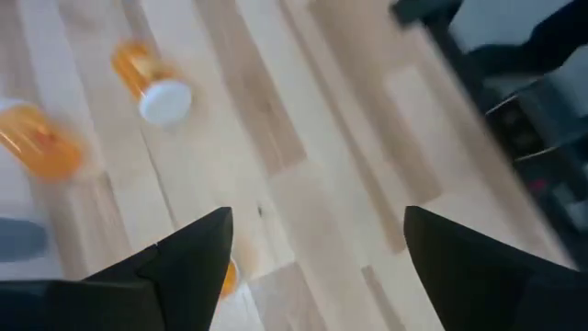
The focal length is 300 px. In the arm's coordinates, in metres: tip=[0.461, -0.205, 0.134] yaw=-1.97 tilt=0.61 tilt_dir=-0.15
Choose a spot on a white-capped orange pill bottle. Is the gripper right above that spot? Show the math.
White-capped orange pill bottle: pixel (162, 93)
Spot straight below the gripper: (338, 231)
Error right in the picture ≈ -0.147 m
Error up in the picture ≈ 0.117 m
Picture right, in the arm's axes = (cos(yaw), sin(yaw)) = (cos(-1.97), sin(-1.97)) = (-0.389, -0.921)
Picture up, in the arm's axes = (-sin(yaw), cos(yaw)) = (0.921, -0.389)
Move = error right × picture right + error up × picture up = -0.147 × (-0.389, -0.921) + 0.117 × (0.921, -0.389) = (0.165, 0.090) m
Target = tip + move = (0.461, -0.205) + (0.165, 0.090) = (0.626, -0.115) m
Length of the move = √(0.165² + 0.090²) = 0.188 m
Lined up (within 0.02 m)? 0.188 ≥ 0.02, so no
